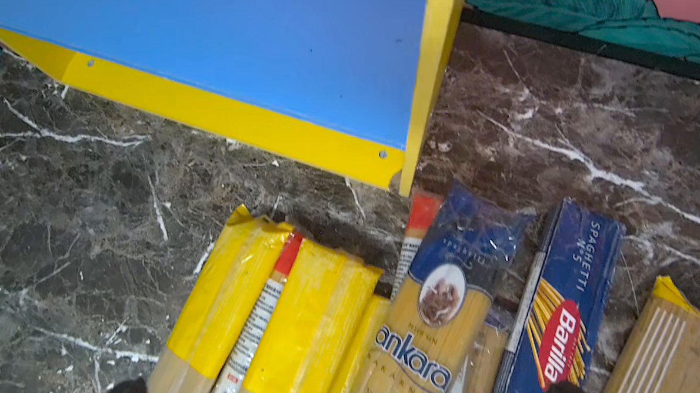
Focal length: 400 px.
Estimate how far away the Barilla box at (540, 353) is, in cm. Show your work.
Physical size: about 7.5 cm
Endpoints: (508, 345), (588, 367)
Size in the image = sqrt((588 - 508)^2 + (367 - 345)^2) = 83 px
Distance = focal length * physical size / size in the image = 400 * 7.5 / 83 = 36.1 cm
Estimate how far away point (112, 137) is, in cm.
53.0
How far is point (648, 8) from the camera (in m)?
0.468
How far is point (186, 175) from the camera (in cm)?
50.5
